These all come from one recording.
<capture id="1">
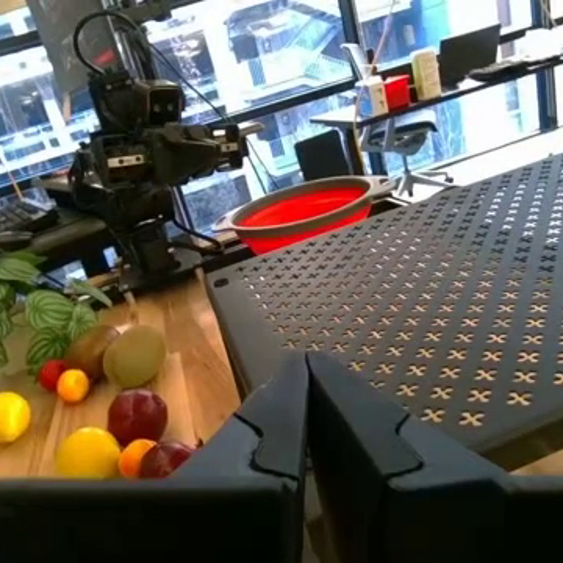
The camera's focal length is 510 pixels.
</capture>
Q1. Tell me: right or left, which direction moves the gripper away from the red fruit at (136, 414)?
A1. right

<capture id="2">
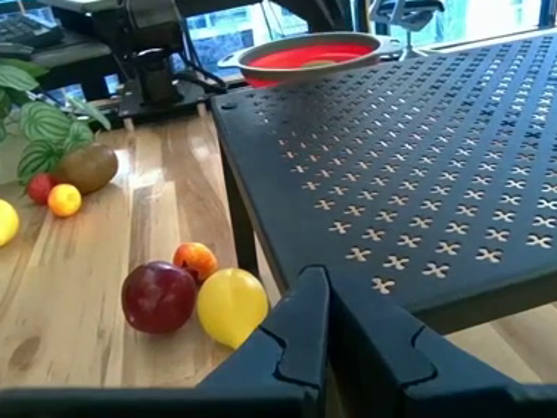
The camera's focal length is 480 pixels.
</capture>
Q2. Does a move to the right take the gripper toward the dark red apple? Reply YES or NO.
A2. NO

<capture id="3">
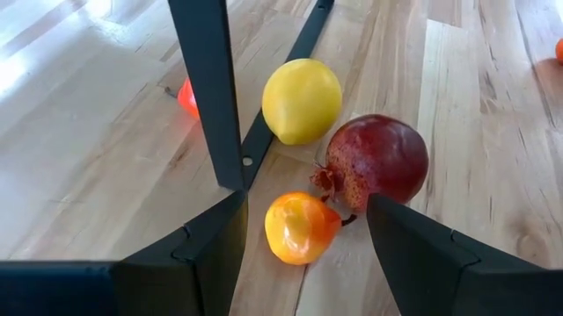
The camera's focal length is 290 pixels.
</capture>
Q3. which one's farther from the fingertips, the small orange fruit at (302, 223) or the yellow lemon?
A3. the yellow lemon

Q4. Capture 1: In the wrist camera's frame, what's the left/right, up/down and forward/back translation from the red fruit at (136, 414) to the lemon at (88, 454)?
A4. 0.028 m left, 0.022 m down and 0.033 m back

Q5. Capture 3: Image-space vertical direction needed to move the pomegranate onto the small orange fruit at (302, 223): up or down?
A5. down

